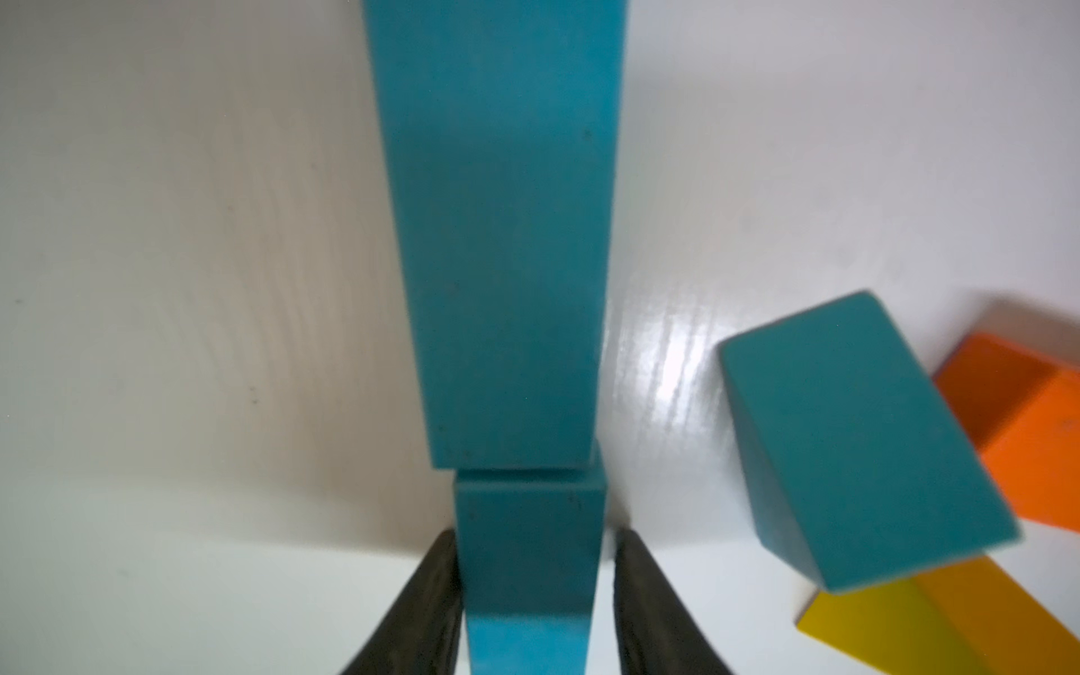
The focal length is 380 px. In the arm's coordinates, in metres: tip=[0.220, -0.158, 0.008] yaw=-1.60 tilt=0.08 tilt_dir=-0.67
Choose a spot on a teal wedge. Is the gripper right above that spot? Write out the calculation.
Teal wedge: at (864, 444)
Spot straight below the gripper: (539, 549)
Offset right in the picture ≈ 0.055 m
Offset up in the picture ≈ 0.043 m
Picture right, in the arm's axes = (cos(yaw), sin(yaw)) = (cos(-1.60), sin(-1.60)) = (-0.029, -1.000)
Picture up, in the arm's axes = (-sin(yaw), cos(yaw)) = (1.000, -0.029)
Move = offset right × picture right + offset up × picture up = 0.055 × (-0.029, -1.000) + 0.043 × (1.000, -0.029) = (0.041, -0.056) m
New position = tip + move = (0.220, -0.158) + (0.041, -0.056) = (0.261, -0.214) m
Length of the move = √(0.041² + (-0.056)²) = 0.069 m
Lined up (within 0.02 m)? 0.069 ≥ 0.02, so no
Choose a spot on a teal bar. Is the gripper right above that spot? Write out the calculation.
Teal bar: at (526, 555)
Spot straight below the gripper: (539, 549)
Offset right in the picture ≈ -0.003 m
Offset up in the picture ≈ 0.016 m
Picture right, in the arm's axes = (cos(yaw), sin(yaw)) = (cos(-1.60), sin(-1.60)) = (-0.029, -1.000)
Picture up, in the arm's axes = (-sin(yaw), cos(yaw)) = (1.000, -0.029)
Move = offset right × picture right + offset up × picture up = -0.003 × (-0.029, -1.000) + 0.016 × (1.000, -0.029) = (0.016, 0.003) m
New position = tip + move = (0.220, -0.158) + (0.016, 0.003) = (0.236, -0.155) m
Length of the move = √(0.016² + 0.003²) = 0.016 m
Lined up (within 0.02 m)? 0.016 < 0.02, so yes
